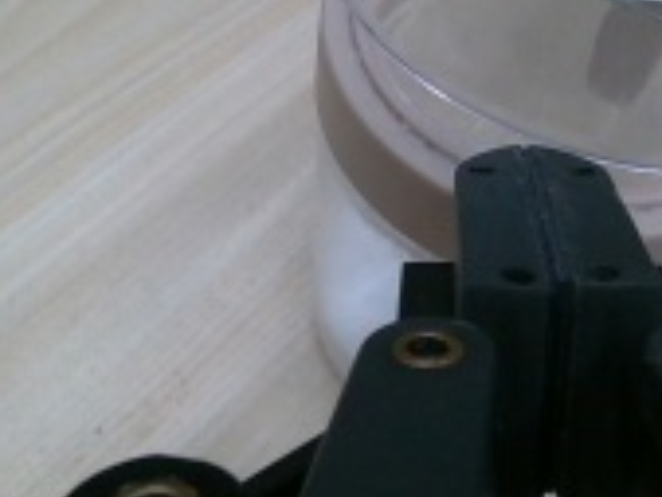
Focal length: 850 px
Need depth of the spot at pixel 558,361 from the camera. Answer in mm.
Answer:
The camera is 85 millimetres from the spot at pixel 558,361.
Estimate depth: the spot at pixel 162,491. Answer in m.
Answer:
The camera is 0.065 metres from the spot at pixel 162,491.
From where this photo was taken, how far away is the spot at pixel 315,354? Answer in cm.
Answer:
Its depth is about 20.3 centimetres.
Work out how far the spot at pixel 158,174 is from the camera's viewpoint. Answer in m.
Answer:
It's 0.229 metres away.
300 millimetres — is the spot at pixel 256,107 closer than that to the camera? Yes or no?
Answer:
yes
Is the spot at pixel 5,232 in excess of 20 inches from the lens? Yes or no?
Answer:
no
